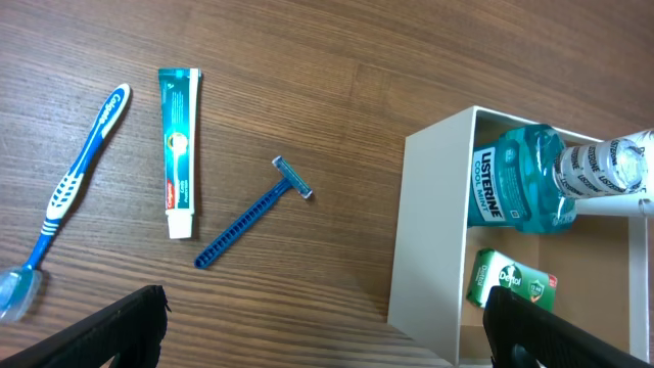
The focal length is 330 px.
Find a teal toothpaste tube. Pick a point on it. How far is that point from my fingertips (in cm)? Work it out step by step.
Where the fingertips would meet: pixel (324, 302), depth ≈ 9.5 cm
Teal toothpaste tube: pixel (178, 78), depth ≈ 27.8 cm
Forward = object depth - fingertip depth = 27.8 - 9.5 = 18.3 cm
Right of the fingertips ≈ -12.5 cm
Down from the fingertips ≈ -12.4 cm
Straight-line distance = √(forward² + right² + down²) = √(18.3² + (-12.5)² + (-12.4)²) = 25.4 cm
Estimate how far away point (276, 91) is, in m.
0.309
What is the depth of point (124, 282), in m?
0.256
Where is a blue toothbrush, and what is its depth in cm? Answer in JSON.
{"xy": [18, 277], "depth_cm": 22.5}
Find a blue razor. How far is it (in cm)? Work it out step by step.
Location: (291, 182)
Edge pixels: (195, 266), (295, 174)
Span in the image = √((295 - 195)² + (266 - 174)²) = 136 px
Physical span ≈ 11.1 cm
Depth = focal length · physical span / span in the image = 330 · 11.1 / 136 = 26.9 cm
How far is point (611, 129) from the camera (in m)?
0.433
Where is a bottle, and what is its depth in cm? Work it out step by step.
Location: (534, 174)
Edge pixels: (553, 232), (561, 139)
Span in the image = √((561 - 553)² + (232 - 139)²) = 93 px
Physical span ≈ 6.3 cm
Depth = focal length · physical span / span in the image = 330 · 6.3 / 93 = 22.4 cm
